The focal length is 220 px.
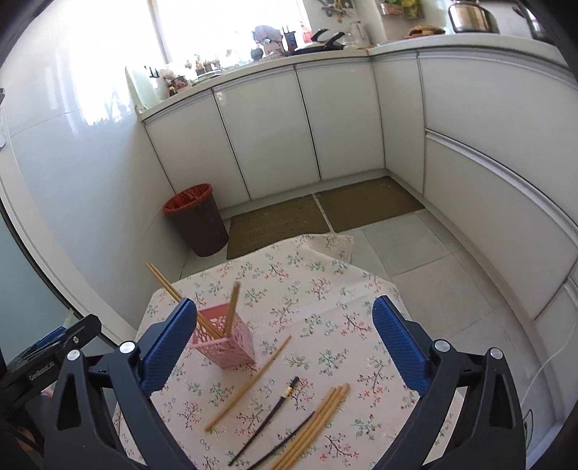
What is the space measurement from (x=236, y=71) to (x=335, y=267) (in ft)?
3.088

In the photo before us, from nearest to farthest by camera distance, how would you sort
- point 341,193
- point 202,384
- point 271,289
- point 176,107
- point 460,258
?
point 202,384, point 271,289, point 460,258, point 176,107, point 341,193

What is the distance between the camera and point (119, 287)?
0.580 metres

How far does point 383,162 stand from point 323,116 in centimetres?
45.2

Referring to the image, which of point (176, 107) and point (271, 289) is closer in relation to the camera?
point (271, 289)

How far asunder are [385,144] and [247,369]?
3.983 ft

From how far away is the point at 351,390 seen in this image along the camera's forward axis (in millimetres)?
268

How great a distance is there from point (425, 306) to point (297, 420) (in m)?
0.541

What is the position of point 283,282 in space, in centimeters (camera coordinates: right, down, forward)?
(-0.5, 9.3, 47.5)

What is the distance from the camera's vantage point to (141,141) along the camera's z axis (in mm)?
836

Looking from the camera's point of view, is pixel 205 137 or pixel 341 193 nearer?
pixel 205 137

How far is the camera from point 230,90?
847mm

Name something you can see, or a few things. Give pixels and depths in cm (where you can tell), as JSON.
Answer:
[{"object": "loose wooden chopstick", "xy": [249, 383], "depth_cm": 31.3}, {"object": "pink lattice holder", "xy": [226, 342], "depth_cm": 28.7}, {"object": "floral tablecloth", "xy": [318, 289], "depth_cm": 44.4}, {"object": "red liner", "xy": [190, 197]}]

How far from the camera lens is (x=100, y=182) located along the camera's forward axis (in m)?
0.563

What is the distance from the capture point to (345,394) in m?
0.266

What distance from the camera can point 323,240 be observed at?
1.934 ft

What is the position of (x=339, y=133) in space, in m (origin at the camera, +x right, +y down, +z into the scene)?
(0.278, -0.542, 1.032)

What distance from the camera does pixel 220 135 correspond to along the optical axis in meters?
0.975
